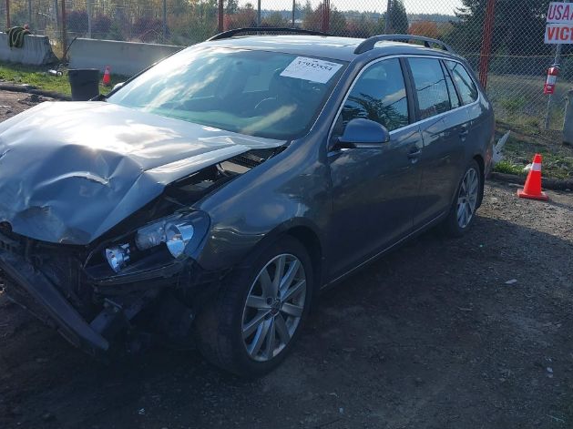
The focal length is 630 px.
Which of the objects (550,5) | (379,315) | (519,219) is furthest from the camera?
(550,5)

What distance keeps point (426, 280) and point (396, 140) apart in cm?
126

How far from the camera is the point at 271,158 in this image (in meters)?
3.54

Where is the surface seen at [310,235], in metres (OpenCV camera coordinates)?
(0.14, 0.12, 3.77)

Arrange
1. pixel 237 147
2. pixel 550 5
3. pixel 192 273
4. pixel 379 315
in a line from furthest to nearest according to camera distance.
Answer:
1. pixel 550 5
2. pixel 379 315
3. pixel 237 147
4. pixel 192 273

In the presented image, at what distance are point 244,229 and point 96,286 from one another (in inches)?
30.5

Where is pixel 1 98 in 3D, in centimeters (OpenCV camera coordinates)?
(-563, -228, 1221)

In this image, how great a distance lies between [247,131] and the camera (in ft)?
12.9

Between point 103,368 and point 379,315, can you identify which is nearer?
point 103,368

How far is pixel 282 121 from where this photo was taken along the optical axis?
397cm

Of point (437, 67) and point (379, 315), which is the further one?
point (437, 67)

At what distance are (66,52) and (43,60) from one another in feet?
2.76

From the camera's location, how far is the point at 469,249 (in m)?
5.88

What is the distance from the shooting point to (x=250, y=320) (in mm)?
3465

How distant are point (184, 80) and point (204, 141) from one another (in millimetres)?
1170

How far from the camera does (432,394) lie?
3.60 metres

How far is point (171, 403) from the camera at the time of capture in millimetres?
3335

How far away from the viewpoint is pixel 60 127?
3722 millimetres

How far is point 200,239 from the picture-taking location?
9.95 ft

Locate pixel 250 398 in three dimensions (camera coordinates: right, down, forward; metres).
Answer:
(-0.20, 0.99, 3.43)

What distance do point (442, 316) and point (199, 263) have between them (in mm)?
2207

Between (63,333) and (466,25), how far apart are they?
12.5 m

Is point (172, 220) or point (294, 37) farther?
point (294, 37)
